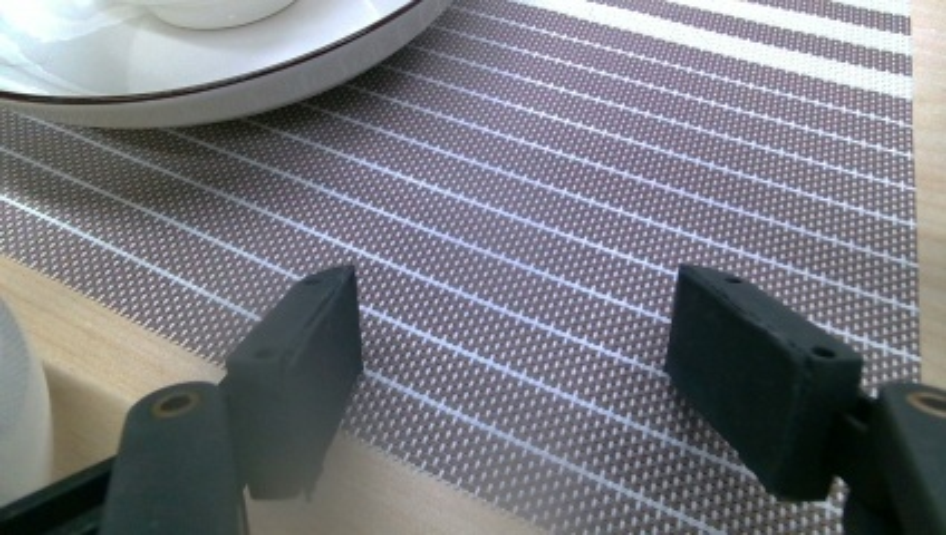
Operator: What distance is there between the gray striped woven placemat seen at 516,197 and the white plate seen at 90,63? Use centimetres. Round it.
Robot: 14cm
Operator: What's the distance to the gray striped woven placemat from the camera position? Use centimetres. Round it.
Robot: 13cm
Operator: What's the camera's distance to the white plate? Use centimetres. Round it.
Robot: 15cm
